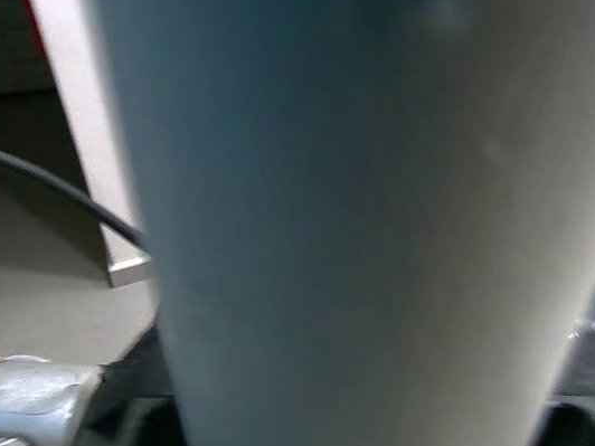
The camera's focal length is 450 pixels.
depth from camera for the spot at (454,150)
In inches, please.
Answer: about 1.7 inches
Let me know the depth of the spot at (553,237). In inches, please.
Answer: about 1.8 inches
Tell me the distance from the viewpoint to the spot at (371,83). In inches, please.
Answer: about 1.6 inches
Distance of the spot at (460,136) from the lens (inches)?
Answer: about 1.6 inches
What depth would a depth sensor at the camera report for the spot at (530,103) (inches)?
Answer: about 1.6 inches
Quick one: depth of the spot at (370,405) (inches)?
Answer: about 2.2 inches
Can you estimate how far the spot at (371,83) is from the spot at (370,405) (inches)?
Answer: about 1.5 inches
